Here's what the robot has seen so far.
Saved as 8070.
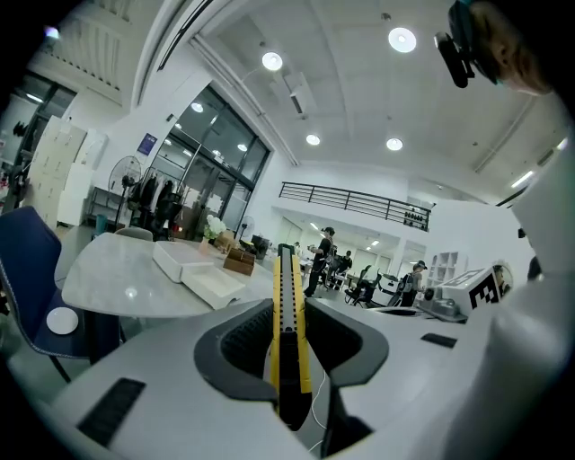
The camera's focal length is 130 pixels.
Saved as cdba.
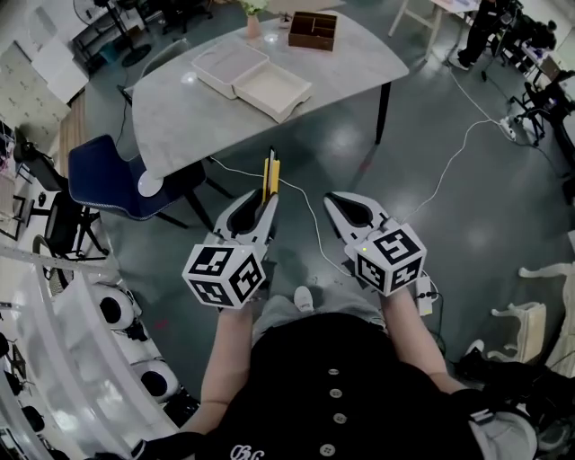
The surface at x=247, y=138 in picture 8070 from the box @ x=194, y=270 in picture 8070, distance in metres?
5.58
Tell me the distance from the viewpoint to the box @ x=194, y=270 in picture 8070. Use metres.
0.52
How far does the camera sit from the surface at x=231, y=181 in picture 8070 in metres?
4.51
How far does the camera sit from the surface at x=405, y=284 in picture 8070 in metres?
2.07
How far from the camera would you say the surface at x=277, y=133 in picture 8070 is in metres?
4.57
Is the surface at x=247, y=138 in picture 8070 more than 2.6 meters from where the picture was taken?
Yes
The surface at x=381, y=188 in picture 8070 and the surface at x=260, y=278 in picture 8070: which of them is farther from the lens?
surface at x=381, y=188 in picture 8070
